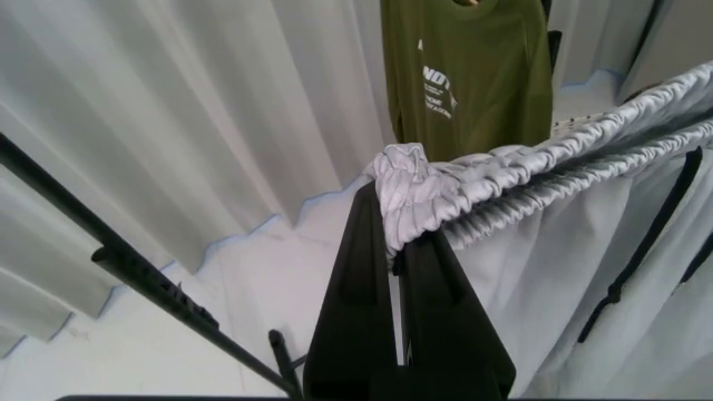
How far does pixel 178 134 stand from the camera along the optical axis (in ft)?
3.53

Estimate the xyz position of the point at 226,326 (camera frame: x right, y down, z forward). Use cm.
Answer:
(-40.8, 40.6, 117.1)

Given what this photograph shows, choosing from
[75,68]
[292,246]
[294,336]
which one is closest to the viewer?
[75,68]

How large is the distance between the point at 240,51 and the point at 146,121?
332mm

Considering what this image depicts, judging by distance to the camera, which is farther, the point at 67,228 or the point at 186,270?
the point at 186,270

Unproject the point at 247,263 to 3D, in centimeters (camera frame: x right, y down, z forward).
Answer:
(-38.5, 22.7, 133.5)

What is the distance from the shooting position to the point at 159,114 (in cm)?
101.5

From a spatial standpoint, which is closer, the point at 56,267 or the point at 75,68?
the point at 75,68

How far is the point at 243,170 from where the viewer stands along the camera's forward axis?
1.26 m

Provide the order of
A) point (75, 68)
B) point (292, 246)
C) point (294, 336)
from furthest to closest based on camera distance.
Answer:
point (292, 246) > point (294, 336) > point (75, 68)

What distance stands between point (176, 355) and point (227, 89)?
2.763 ft

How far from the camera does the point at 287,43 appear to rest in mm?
1017

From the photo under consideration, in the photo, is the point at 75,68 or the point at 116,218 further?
the point at 116,218

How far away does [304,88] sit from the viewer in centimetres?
111.7

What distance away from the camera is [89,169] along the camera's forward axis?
3.226 ft

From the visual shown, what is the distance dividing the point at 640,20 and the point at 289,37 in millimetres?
1375

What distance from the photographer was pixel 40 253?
3.713 ft

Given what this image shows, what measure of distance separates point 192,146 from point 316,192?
0.51 metres

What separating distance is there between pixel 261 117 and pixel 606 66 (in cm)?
153.0

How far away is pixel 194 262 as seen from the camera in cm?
133.7

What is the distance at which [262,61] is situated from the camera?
1038mm

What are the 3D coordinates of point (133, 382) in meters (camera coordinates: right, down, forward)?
(-0.679, 0.560, 1.111)

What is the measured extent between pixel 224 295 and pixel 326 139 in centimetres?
65.2
